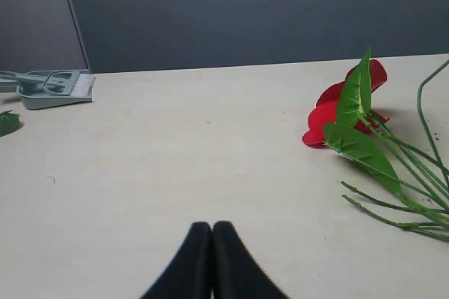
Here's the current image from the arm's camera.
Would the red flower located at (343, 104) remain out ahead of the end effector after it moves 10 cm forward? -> Yep.
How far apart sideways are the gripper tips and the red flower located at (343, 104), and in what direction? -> 0.145 m right.
